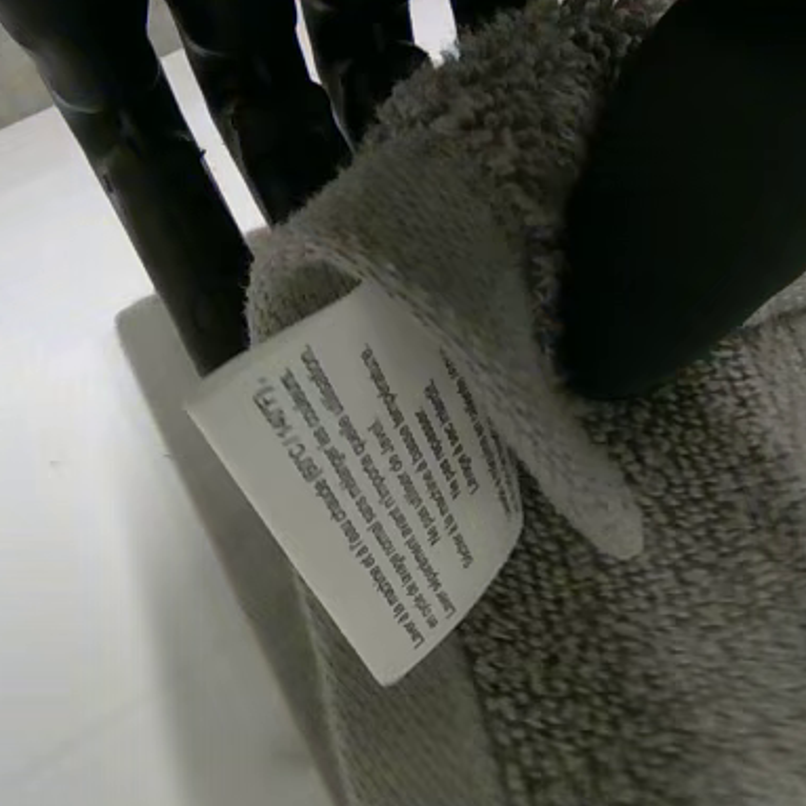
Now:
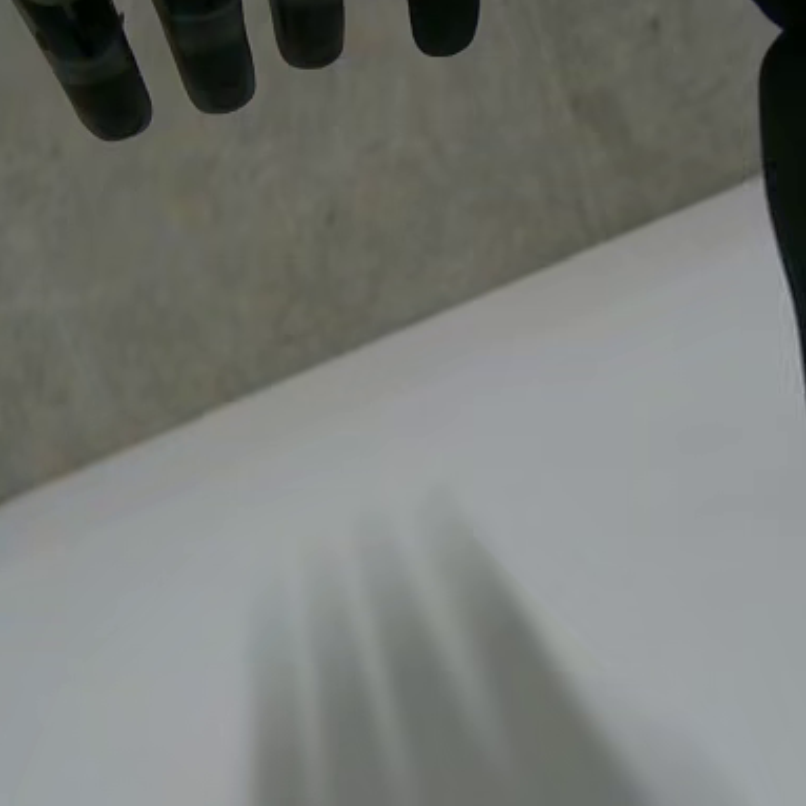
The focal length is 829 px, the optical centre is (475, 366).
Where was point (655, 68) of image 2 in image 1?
out of view
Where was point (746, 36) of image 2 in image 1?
out of view
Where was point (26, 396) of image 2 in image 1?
out of view
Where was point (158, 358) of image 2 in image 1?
out of view
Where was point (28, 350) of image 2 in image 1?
out of view
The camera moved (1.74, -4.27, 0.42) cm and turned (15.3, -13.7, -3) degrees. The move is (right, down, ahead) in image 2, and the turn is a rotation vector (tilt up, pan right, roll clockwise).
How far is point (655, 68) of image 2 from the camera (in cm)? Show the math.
Same point in image 1: out of view, so can't triangulate
Depth ≈ 68.5 cm
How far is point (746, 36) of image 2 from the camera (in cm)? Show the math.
Same point in image 1: out of view, so can't triangulate
Depth ≈ 69.8 cm
